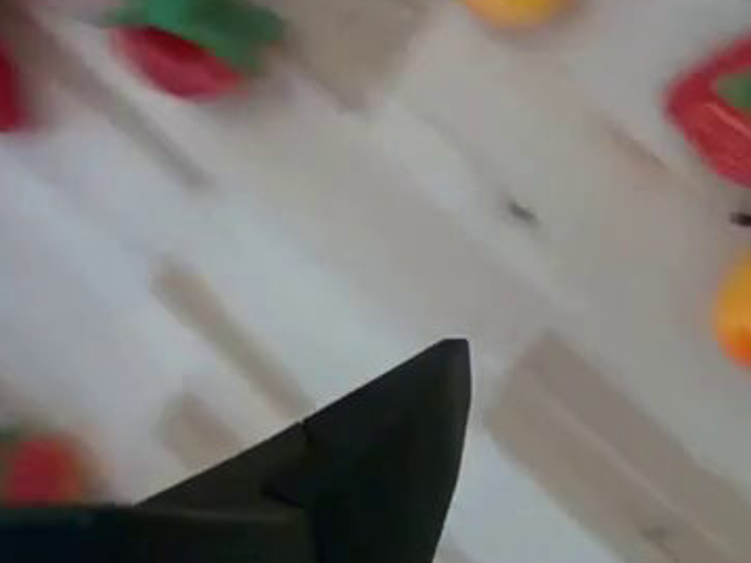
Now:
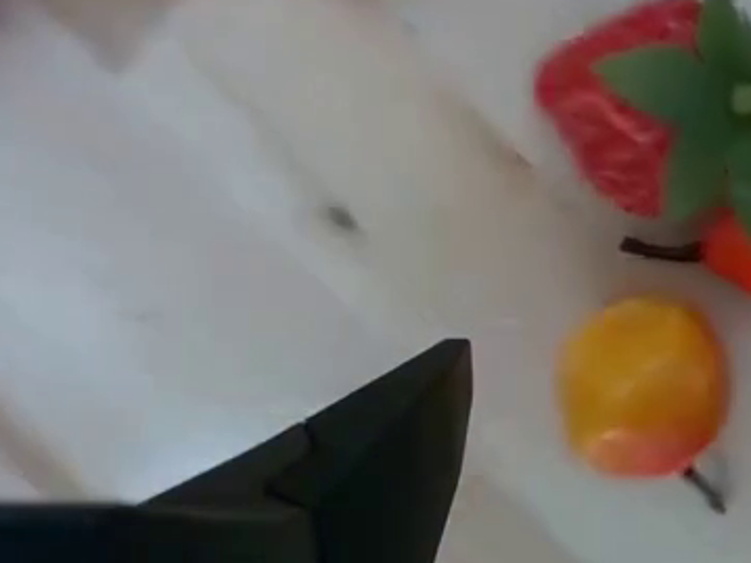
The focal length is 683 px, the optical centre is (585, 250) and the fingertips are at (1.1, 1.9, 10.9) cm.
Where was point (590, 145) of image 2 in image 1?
[710, 141]
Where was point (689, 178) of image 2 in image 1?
out of view
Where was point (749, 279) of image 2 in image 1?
out of view
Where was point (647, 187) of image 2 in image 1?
out of view
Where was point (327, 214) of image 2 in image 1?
[512, 212]
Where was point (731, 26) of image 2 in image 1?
out of view
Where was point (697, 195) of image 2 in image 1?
out of view
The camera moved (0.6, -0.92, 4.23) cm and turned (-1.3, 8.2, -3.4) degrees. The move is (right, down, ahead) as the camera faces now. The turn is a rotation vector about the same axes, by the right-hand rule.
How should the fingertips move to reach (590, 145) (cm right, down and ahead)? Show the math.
Match in image 1: (710, 141)
Lens distortion: small
With the camera's turn undone = (710, 141) rotated by (1.3, -8.2, 3.4) degrees = (618, 132)
Shift in x = 618 - 590 = 28 px
Pixels from centre = 618 - 585 = 33 px
Depth = (focal length * move right - pixels from centre * move ahead) / shift = (683 * 0.6 - 33 * 4.23) / 28 = (409.8 - 139.59) / 28 = 270.21 / 28 = 9.7 cm
Right of the camera = (x - centre x) * depth / focal length = (590 - 585) * 9.7 / 683 = 0.1 cm
Down from the camera = (y - centre y) * depth / focal length = (145 - 250) * 9.7 / 683 = -1.5 cm
Offset = (right, down, depth) - fingertips = (0.1, -1.5, 9.7) - (1.1, 1.9, 10.9) = (-1.0, -3.4, -1.2) cm
Between the fingers? no
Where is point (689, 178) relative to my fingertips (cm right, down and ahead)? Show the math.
Match in image 1: out of view, so can't triangulate
Depth by eye: about 9.0 cm
Right of the camera = (x - centre x) * depth / focal length = (689 - 585) * 9.0 / 683 = 1.4 cm
Down from the camera = (y - centre y) * depth / focal length = (178 - 250) * 9.0 / 683 = -0.9 cm
Offset = (right, down, depth) - fingertips = (1.4, -0.9, 9.0) - (1.1, 1.9, 10.9) = (0.3, -2.8, -1.9) cm
Between the fingers? no
